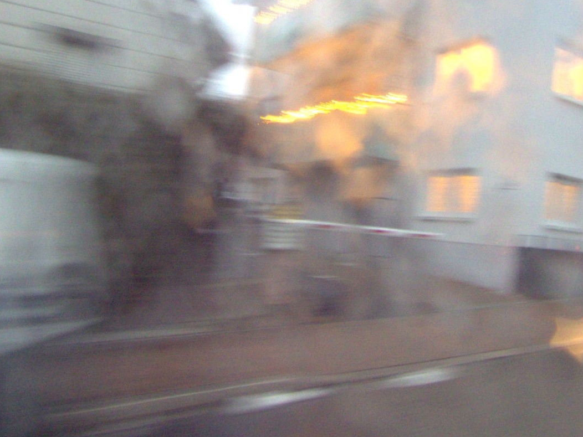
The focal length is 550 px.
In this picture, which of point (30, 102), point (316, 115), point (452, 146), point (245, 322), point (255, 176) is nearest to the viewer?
point (30, 102)

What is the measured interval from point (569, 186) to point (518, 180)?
2.35m

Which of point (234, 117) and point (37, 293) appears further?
point (234, 117)

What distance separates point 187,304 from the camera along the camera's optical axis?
6815 mm

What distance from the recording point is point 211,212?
6.67m

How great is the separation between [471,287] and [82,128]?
8153 mm

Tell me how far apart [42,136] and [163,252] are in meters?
1.76

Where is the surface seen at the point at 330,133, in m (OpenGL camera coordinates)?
(0.96, 2.05, -13.75)

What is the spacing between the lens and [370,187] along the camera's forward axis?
45.3 ft

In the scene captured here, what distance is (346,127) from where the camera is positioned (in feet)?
43.0

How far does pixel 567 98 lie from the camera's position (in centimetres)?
1146

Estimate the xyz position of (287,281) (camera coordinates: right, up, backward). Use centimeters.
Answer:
(-6, -89, -797)

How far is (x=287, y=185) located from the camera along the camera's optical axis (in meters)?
16.9

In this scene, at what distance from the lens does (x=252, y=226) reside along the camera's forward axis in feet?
25.8

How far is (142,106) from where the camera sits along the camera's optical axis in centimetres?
625

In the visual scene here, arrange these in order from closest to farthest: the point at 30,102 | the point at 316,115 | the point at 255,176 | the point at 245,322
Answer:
1. the point at 30,102
2. the point at 255,176
3. the point at 245,322
4. the point at 316,115

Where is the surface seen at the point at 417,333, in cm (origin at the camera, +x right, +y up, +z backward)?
(166, -146, -723)

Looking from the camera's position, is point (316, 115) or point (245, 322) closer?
point (245, 322)

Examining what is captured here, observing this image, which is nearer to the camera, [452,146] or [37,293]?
[37,293]

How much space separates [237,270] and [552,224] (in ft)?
23.6

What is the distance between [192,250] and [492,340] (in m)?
4.05

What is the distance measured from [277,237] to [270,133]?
64.5 inches

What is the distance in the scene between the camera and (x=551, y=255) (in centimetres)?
1039
